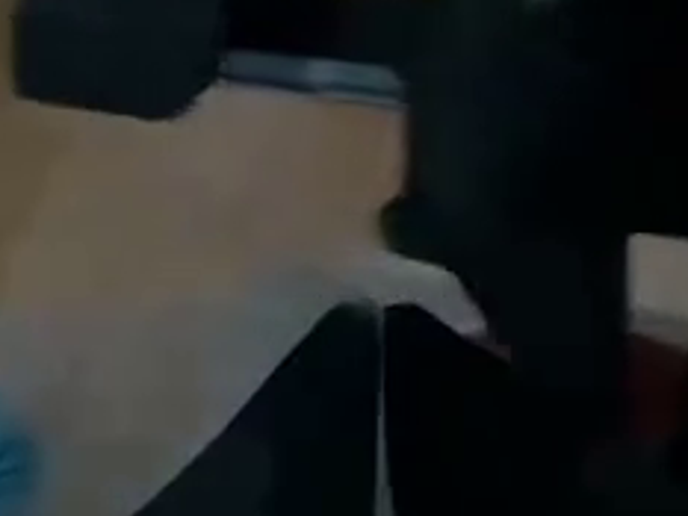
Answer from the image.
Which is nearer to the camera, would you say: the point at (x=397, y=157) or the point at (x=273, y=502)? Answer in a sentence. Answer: The point at (x=273, y=502) is in front.
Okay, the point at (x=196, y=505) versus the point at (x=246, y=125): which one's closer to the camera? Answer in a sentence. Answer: Pretty sure it's the point at (x=196, y=505).
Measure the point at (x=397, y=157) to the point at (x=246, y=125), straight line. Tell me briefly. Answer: roughly 6.1 cm
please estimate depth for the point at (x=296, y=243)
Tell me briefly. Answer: Approximately 33.0 cm.
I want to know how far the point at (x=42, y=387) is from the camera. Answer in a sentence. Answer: It's 30.6 cm away.
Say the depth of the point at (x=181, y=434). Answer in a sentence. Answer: It's about 29.2 cm away.
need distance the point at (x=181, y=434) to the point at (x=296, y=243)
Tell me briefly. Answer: About 7.7 cm apart.
